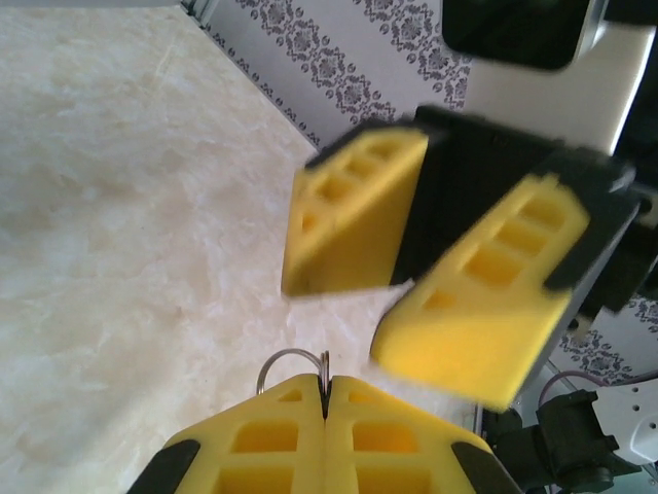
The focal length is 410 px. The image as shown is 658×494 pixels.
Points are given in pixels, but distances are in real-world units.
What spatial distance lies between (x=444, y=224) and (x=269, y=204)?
0.364m

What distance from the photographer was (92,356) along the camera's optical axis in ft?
0.928

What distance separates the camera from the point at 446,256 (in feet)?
0.305

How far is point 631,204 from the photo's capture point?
9.6 cm

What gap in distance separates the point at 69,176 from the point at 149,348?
167mm

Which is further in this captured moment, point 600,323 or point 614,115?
point 600,323

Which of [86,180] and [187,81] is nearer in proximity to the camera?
[86,180]

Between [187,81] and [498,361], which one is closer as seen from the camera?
[498,361]

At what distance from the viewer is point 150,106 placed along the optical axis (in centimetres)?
45.7

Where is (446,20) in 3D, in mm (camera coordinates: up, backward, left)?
(71, -123, -38)

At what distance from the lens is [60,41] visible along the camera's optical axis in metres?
0.424

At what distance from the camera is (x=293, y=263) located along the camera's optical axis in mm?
102

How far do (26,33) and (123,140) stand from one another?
0.468ft

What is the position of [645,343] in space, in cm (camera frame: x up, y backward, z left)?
(-15.8, -68.2, -55.1)

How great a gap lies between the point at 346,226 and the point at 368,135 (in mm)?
37

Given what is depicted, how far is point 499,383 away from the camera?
0.284 feet

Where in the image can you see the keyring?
[293,355]

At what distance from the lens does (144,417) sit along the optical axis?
283 mm
